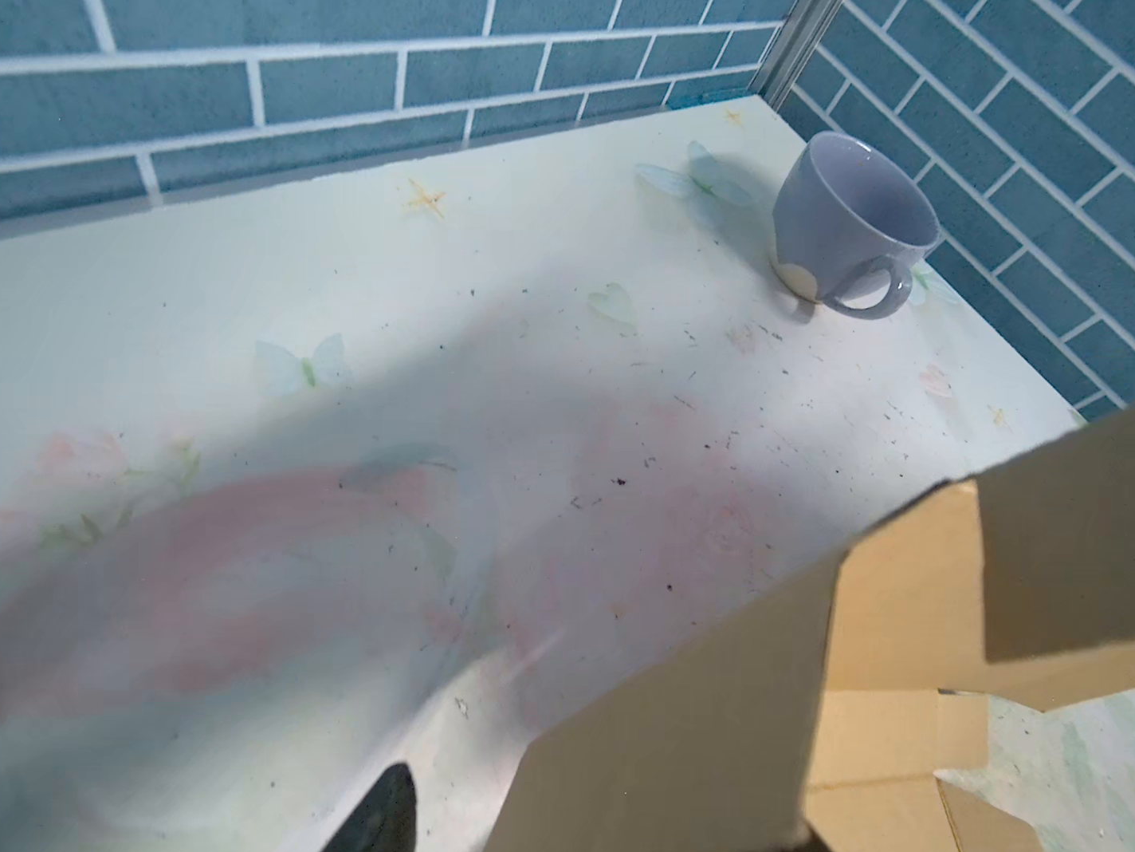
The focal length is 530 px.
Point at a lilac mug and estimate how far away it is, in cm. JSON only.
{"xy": [856, 222], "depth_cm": 36.8}
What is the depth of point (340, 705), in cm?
20.9
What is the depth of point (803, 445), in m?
0.366
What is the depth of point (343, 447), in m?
0.257
